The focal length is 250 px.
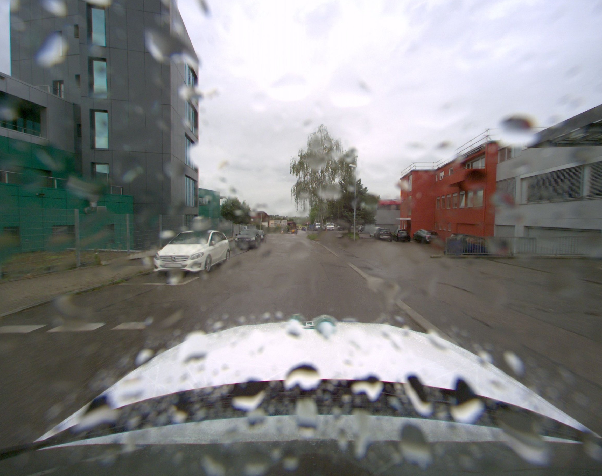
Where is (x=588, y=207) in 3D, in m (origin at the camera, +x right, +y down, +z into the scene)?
(15.11, -1.56, 12.65)

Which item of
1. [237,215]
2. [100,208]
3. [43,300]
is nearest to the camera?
[43,300]

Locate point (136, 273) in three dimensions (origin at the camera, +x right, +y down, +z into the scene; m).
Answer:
(-5.57, 1.17, 8.79)

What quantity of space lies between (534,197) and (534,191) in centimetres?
42

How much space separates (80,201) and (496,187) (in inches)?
1237

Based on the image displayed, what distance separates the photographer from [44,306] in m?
5.64

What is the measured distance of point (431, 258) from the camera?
40.0 ft

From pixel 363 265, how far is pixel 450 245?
579 centimetres

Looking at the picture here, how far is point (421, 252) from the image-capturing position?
1739 cm

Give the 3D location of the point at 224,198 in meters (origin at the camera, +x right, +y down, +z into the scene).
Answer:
(-18.08, -9.35, 59.94)

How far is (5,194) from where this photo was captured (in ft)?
44.3

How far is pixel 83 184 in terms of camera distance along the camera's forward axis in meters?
20.4

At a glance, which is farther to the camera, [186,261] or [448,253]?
[448,253]

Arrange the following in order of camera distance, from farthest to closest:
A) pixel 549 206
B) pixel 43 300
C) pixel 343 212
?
pixel 343 212
pixel 549 206
pixel 43 300

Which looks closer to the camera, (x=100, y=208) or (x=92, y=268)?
(x=92, y=268)

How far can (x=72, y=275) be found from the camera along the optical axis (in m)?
8.54

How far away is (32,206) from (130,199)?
6.50 m

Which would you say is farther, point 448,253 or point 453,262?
point 448,253

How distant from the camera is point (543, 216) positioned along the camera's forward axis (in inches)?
620

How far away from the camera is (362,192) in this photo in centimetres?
3275

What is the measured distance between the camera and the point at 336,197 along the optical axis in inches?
1188

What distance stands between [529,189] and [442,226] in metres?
14.2

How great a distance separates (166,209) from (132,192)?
2.84m
